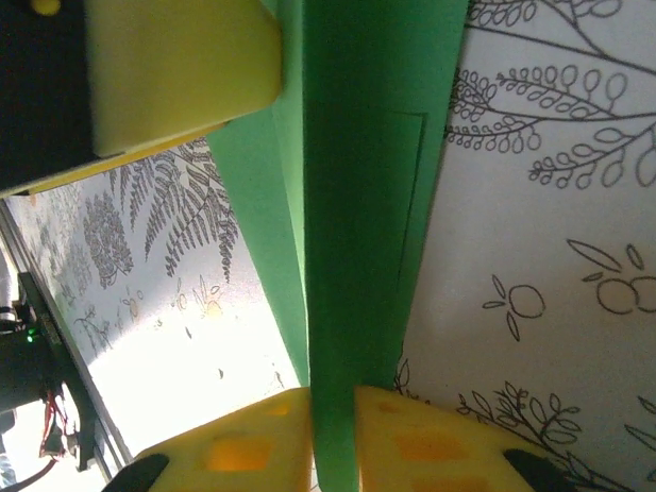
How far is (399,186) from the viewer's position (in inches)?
3.13

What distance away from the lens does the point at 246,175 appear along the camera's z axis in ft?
0.384

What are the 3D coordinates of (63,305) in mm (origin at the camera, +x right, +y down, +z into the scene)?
(-205, 46, 318)

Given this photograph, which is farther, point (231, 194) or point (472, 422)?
point (231, 194)

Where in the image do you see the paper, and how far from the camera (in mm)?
(357,206), 83 mm

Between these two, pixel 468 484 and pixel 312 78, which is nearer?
pixel 468 484

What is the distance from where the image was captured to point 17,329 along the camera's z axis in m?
0.358

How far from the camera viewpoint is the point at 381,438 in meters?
0.067

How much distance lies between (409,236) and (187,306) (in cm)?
10.7

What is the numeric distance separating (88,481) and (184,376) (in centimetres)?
24.9

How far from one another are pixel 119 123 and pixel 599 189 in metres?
0.065

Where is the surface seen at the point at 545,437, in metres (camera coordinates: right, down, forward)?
(0.036, 0.032, 0.068)

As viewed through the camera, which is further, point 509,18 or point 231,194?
point 231,194

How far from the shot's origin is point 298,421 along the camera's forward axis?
74 mm

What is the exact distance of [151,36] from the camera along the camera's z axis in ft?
0.170

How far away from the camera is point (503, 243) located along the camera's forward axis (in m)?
0.069

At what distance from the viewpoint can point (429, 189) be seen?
7.7cm
